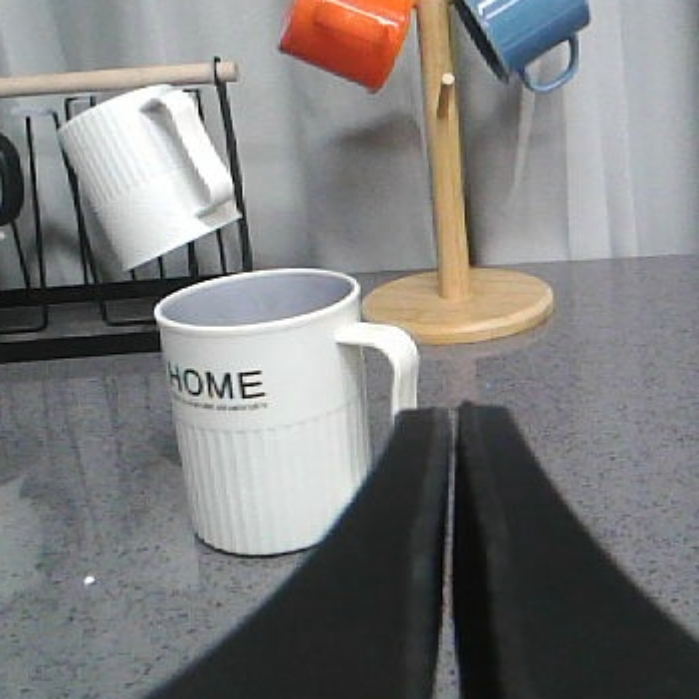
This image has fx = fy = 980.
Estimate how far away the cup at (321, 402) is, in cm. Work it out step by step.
Physical size ≈ 9.6 cm
Endpoints: (176, 428), (417, 386)
Size in pixels = √((417 - 176)² + (428 - 386)²) = 245 px
Depth = focal length · physical size / size in pixels = 980 · 9.6 / 245 = 38.4 cm
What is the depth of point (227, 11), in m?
0.779
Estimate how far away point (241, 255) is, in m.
0.783
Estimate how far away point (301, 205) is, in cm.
81.0
